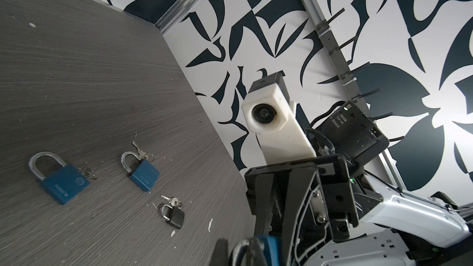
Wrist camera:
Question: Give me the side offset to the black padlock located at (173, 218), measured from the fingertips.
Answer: left by 110 mm

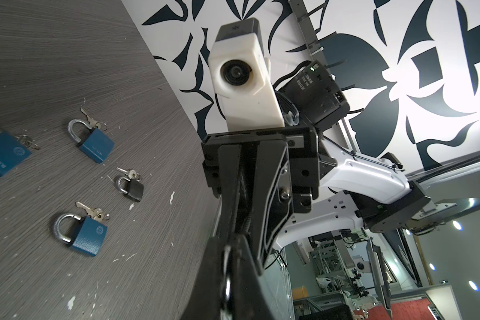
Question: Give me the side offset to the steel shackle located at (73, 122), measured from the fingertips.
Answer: left by 227 mm

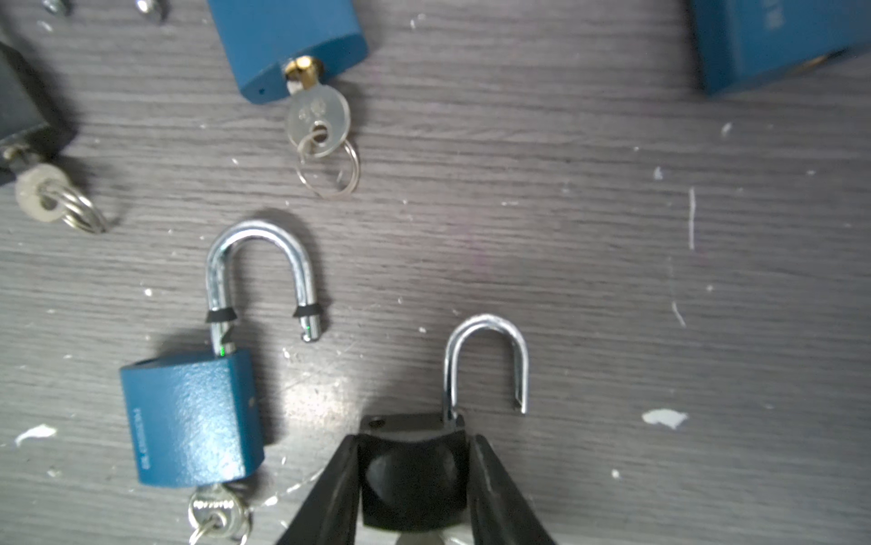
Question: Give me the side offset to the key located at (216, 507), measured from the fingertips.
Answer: left by 62 mm

